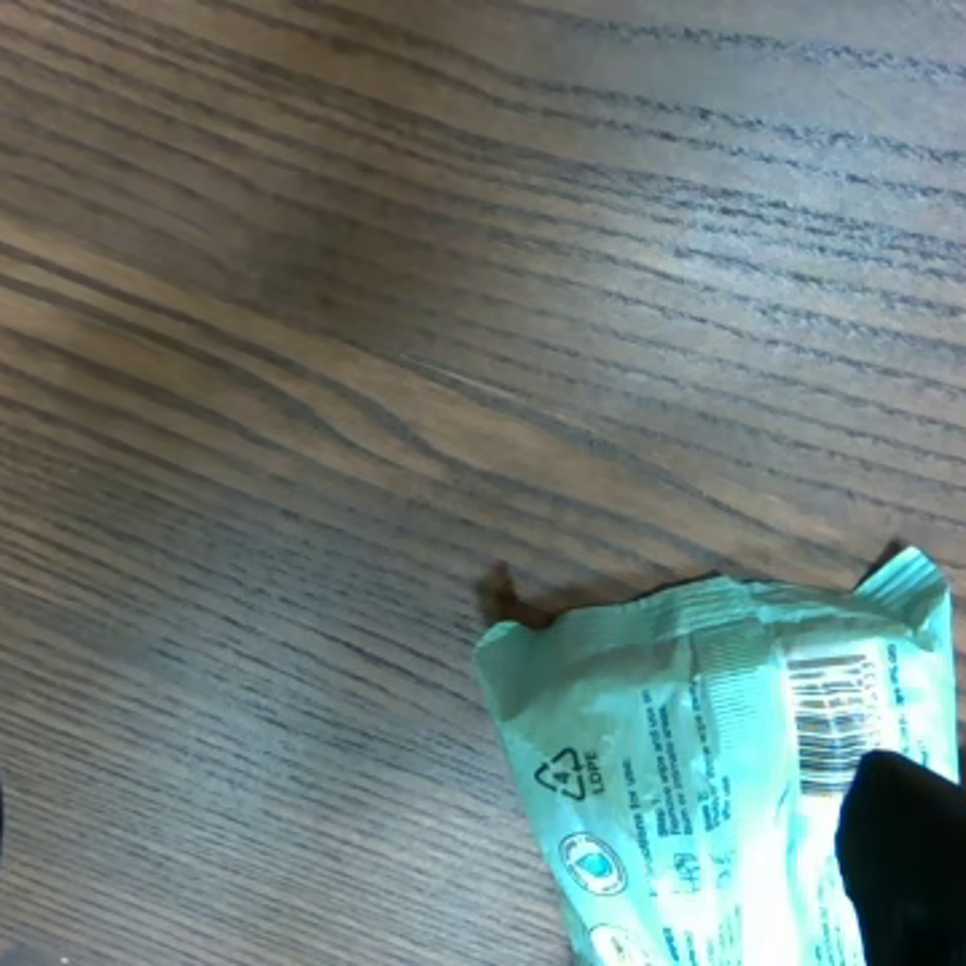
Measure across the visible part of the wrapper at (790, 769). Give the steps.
True size ≈ 7.4 cm
Edge pixels: (524, 807), (957, 746)
Apparent size = sqrt((957 - 524)^2 + (807 - 746)^2) = 437 px
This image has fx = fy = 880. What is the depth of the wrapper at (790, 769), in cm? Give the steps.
Depth = focal length * true size / apparent size = 880 * 7.4 / 437 = 14.9 cm
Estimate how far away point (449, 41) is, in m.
0.141
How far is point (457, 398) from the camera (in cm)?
15.7
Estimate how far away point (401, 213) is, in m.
0.149
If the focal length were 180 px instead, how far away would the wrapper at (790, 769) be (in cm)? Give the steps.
Depth = focal length * true size / apparent size = 180 * 7.4 / 437 = 3.0 cm
